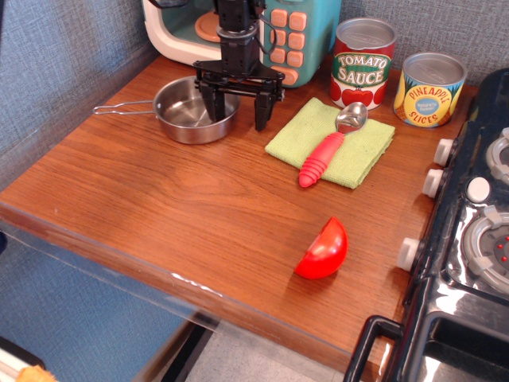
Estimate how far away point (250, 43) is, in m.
0.49
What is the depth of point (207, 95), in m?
0.53
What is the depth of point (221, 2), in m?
0.46
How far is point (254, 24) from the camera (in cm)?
49.7
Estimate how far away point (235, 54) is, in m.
0.49
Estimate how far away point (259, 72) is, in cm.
50.9
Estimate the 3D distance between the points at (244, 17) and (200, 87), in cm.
10.4
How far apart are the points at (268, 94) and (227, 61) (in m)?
0.05
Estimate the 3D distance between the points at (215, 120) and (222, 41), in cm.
9.7
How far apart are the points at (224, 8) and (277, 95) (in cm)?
10.4
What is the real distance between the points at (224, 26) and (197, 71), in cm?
7.0
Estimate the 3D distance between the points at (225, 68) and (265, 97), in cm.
5.1
